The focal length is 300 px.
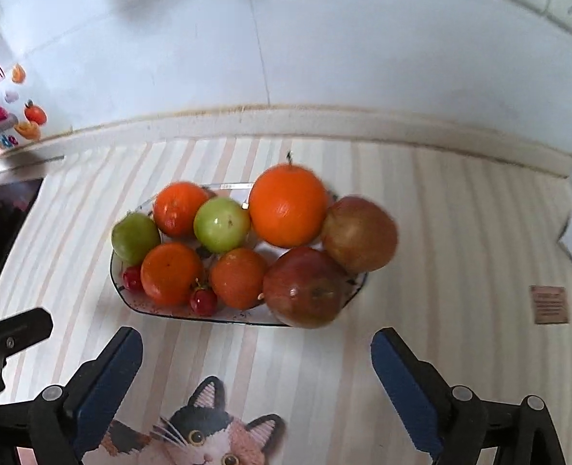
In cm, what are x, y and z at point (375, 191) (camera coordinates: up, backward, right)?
(5.0, -35.7, 11.0)

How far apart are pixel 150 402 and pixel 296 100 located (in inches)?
15.90

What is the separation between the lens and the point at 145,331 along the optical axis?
0.281m

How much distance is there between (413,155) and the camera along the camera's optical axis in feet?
1.269

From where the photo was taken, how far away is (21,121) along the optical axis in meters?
0.399

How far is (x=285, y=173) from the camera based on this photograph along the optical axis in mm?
272

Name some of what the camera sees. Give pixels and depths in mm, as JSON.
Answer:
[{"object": "patterned plate", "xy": [161, 312], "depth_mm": 266}]

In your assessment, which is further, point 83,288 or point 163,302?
point 83,288

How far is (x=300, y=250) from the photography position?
238mm

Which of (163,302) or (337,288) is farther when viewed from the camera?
(163,302)

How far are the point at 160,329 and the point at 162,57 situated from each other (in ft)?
1.121

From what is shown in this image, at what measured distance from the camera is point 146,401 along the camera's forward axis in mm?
241

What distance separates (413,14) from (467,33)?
0.071m

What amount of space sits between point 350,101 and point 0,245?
0.641 meters

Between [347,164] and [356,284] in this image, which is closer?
[356,284]

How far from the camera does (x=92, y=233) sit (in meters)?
0.358

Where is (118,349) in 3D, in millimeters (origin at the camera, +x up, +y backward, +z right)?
(-41, -88, -59)

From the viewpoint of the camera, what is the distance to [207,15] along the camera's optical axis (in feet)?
0.900
